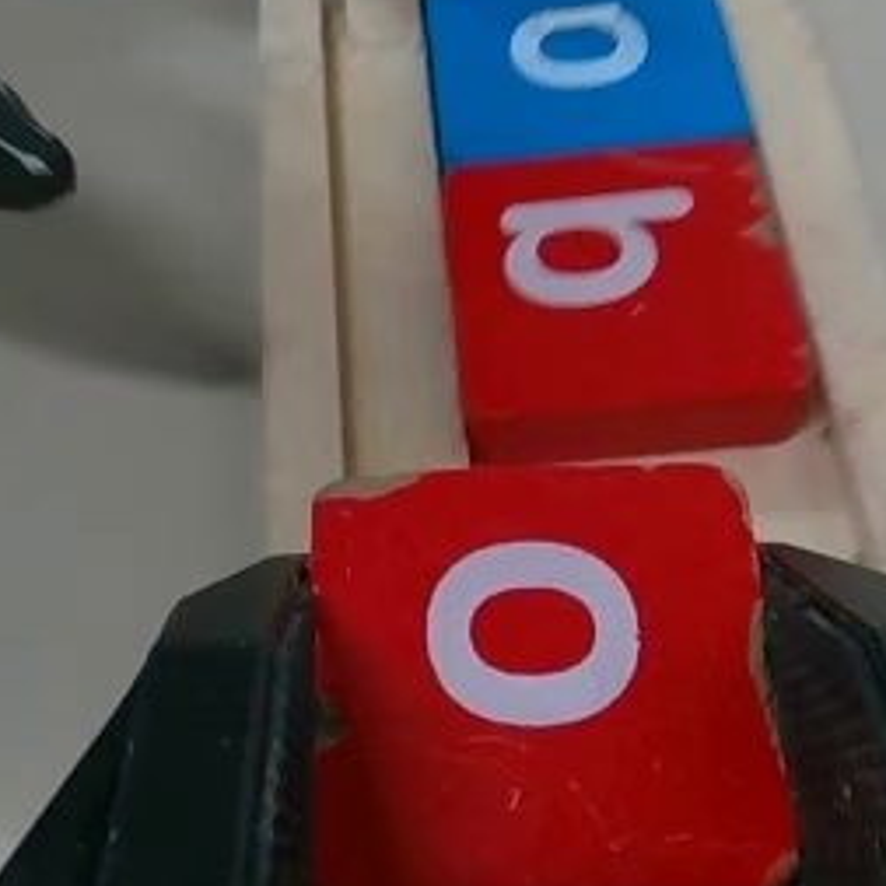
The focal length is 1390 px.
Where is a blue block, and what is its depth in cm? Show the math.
Position in the image: (579, 89)
Opposite edges: (433, 68), (726, 36)
Apparent span = sqrt((726 - 433)^2 + (68 - 36)^2) = 295 px
Real span: about 3.0 cm
Distance from the camera = focal length * real span / apparent span = 1390 * 3.0 / 295 = 14.1 cm
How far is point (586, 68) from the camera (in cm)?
14.2
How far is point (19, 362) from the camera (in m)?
0.141
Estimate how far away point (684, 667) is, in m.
0.090
